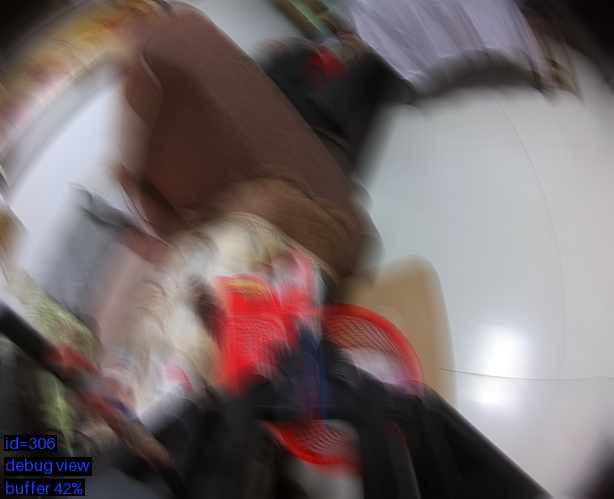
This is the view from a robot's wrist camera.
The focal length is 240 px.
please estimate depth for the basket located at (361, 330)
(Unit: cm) 32.2
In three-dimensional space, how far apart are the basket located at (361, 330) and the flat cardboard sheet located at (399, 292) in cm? 19.2
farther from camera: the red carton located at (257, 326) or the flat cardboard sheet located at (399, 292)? flat cardboard sheet
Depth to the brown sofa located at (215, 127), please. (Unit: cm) 40.4
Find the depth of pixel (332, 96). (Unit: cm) 79.7
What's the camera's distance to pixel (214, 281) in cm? 37.3
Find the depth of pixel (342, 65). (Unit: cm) 125.3
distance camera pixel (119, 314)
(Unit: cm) 76.5
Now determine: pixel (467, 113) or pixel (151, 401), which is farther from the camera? pixel (467, 113)
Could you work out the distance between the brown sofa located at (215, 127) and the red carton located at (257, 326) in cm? 44.6
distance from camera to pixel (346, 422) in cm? 6.4
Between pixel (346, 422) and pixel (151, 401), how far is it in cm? 42.9
